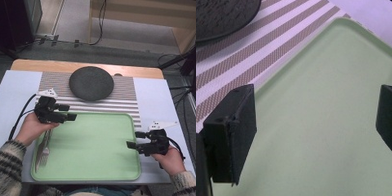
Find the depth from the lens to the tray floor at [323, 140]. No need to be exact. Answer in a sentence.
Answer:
The tray floor at [323, 140] sits 189 millimeters from the camera.
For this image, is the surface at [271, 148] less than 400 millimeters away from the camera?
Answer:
yes
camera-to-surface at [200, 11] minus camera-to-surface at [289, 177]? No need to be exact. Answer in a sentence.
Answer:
Subtracting the depth of the surface at [289, 177] from that of the surface at [200, 11] gives 55 millimeters.
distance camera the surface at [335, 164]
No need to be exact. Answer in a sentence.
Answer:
From the viewpoint of this photo, the surface at [335, 164] is 180 millimeters away.
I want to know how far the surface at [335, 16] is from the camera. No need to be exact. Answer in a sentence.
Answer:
Judging by eye, the surface at [335, 16] is 328 millimeters from the camera.
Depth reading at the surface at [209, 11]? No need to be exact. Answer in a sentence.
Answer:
From the viewpoint of this photo, the surface at [209, 11] is 218 millimeters away.
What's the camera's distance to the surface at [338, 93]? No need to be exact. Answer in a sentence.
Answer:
The surface at [338, 93] appears at a camera distance of 231 millimeters.
